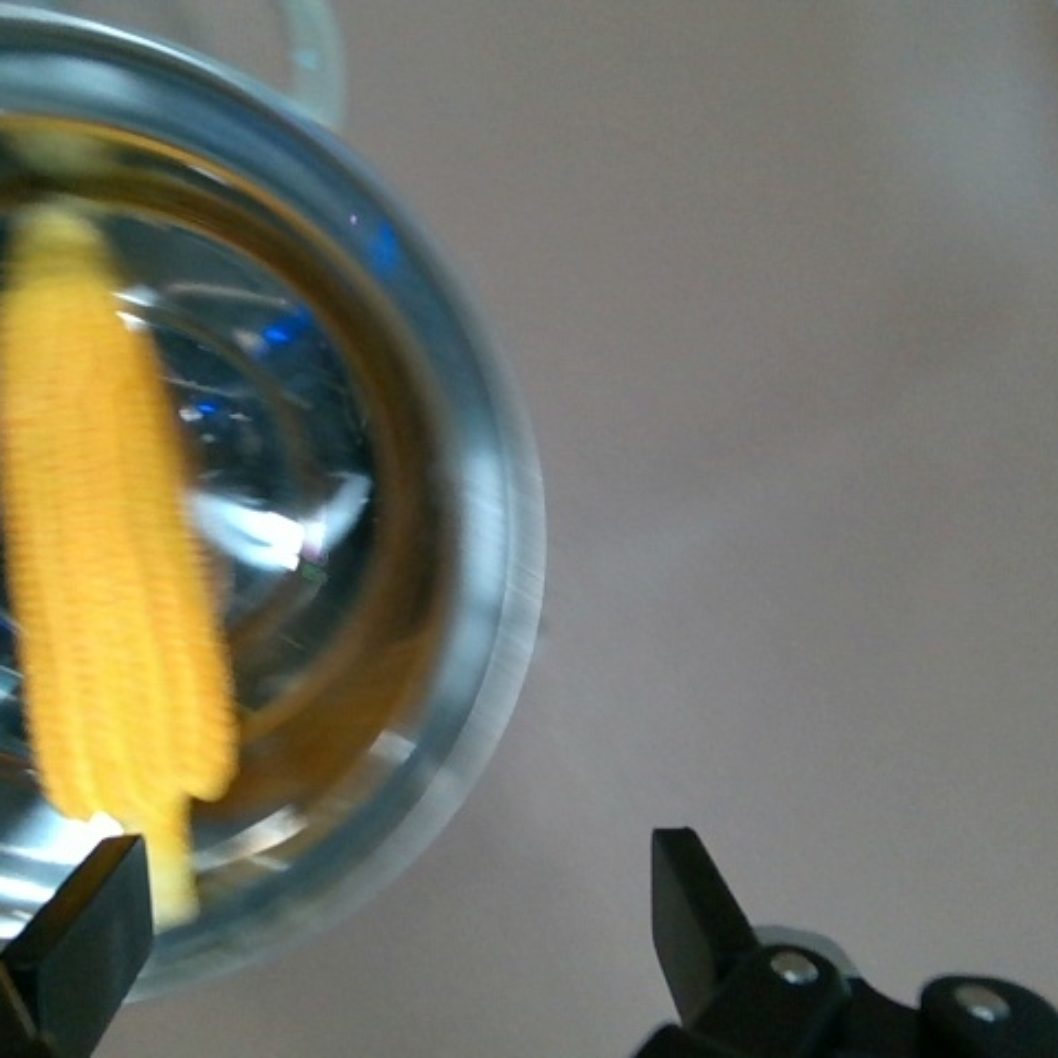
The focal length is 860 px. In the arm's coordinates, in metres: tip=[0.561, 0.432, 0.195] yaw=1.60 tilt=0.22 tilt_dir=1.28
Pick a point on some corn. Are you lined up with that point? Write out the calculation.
Corn: pixel (124, 651)
Going straight down, the gripper lands at: (330, 597)
Gap right in the picture ≈ -0.065 m
Gap up in the picture ≈ 0.010 m, after correcting for the viewing angle (in raw pixels, the point is below the landing spot)
Picture right, in the arm's axes = (cos(yaw), sin(yaw)) = (cos(1.60), sin(1.60)) = (-0.029, 1.000)
Picture up, in the arm's axes = (-sin(yaw), cos(yaw)) = (-1.000, -0.029)
Move = gap right * picture right + gap up * picture up = -0.065 * (-0.029, 1.000) + 0.010 * (-1.000, -0.029) = (-0.008, -0.065) m
Target = tip + move = (0.561, 0.432) + (-0.008, -0.065) = (0.553, 0.367) m
Distance to move = sqrt((-0.008)^2 + (-0.065)^2) = 0.065 m
Lined up (within 0.02 m)? 0.065 >= 0.02, so no
